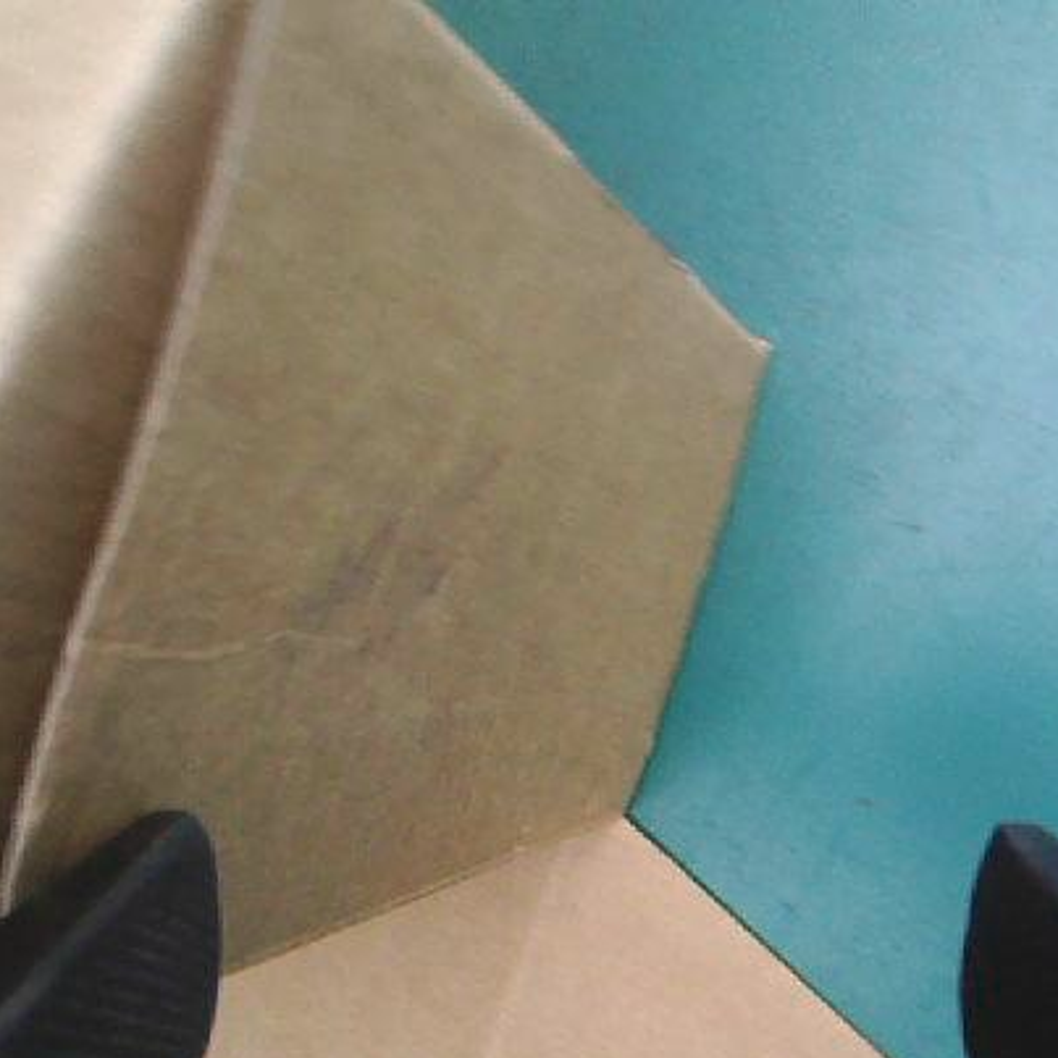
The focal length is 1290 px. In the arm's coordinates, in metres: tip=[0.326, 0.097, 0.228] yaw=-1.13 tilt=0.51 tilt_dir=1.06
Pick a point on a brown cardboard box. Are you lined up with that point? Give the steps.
Brown cardboard box: pixel (397, 413)
Spot straight below the gripper: (807, 765)
Error right in the image ≈ -0.023 m
Error up in the image ≈ 0.049 m
Image right, in the arm's axes = (cos(yaw), sin(yaw)) = (cos(-1.13), sin(-1.13)) = (0.427, -0.904)
Image up, in the arm's axes = (-sin(yaw), cos(yaw)) = (0.904, 0.427)
Move = error right × image right + error up × image up = -0.023 × (0.427, -0.904) + 0.049 × (0.904, 0.427) = (0.034, 0.042) m
New position = tip + move = (0.326, 0.097) + (0.034, 0.042) = (0.360, 0.139) m
Length of the move = √(0.034² + 0.042²) = 0.054 m
Lined up (within 0.02 m)? 0.054 ≥ 0.02, so no
